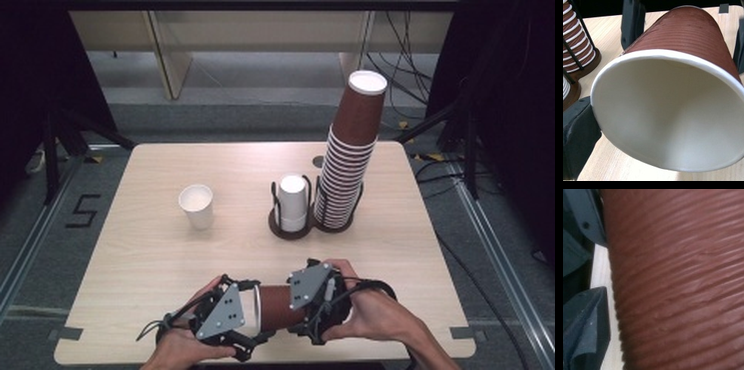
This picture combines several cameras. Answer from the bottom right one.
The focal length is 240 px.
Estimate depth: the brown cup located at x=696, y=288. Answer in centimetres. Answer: 7.1 centimetres
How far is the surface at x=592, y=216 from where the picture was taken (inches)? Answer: 4.1 inches
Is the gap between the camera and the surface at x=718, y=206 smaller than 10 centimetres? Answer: Yep
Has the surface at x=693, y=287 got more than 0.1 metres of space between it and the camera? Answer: Nope
